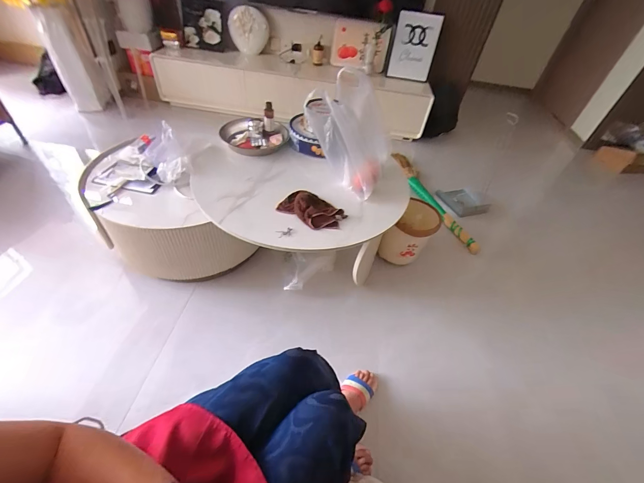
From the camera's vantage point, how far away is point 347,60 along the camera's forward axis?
2.244 meters

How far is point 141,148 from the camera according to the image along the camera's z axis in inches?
43.29

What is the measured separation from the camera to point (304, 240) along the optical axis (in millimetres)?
876

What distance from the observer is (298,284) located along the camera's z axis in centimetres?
121.0

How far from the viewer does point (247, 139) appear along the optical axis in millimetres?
1191

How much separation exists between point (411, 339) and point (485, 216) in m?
1.182

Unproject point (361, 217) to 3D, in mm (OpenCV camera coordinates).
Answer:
(128, -79, 970)

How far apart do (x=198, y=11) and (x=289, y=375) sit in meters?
2.304

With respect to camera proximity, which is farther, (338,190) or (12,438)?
(338,190)

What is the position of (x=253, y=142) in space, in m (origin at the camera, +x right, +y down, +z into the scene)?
(-0.275, -0.397, 1.190)

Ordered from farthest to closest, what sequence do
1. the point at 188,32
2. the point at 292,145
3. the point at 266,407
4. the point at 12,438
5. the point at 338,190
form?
the point at 188,32 > the point at 292,145 > the point at 338,190 > the point at 266,407 > the point at 12,438

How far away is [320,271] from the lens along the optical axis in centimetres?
130.7

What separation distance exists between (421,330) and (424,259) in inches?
19.54

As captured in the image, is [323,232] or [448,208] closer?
[323,232]

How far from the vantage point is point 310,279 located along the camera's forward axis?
1286mm

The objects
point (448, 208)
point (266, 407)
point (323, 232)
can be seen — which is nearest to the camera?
point (266, 407)

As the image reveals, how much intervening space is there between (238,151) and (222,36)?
1.495 metres

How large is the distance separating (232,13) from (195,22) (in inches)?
9.91

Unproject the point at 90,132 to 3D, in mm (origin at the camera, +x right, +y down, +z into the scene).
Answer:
(-1753, -826, 2258)

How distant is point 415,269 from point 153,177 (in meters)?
1.279

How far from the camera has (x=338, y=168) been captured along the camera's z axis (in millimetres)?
1060

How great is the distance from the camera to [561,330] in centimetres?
155.8

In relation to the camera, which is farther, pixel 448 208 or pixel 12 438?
pixel 448 208
